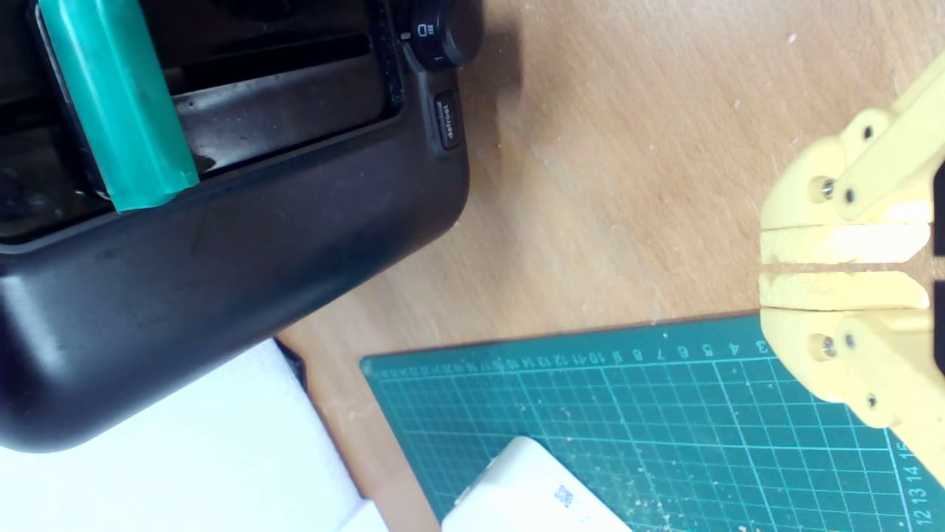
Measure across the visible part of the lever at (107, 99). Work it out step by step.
True span ≈ 2.9 cm
Edges: (72, 112), (164, 80)
Span in the image = √((164 − 72)² + (112 − 80)²) = 97 px
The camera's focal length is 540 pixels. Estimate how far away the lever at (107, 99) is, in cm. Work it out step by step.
Depth = focal length × true span ÷ span in the image = 540 × 2.9 ÷ 97 = 16.1 cm
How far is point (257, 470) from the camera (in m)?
0.59
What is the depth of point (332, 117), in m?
0.24
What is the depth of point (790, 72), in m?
0.24
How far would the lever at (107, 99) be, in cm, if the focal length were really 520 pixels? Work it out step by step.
Depth = focal length × true span ÷ span in the image = 520 × 2.9 ÷ 97 = 15.5 cm
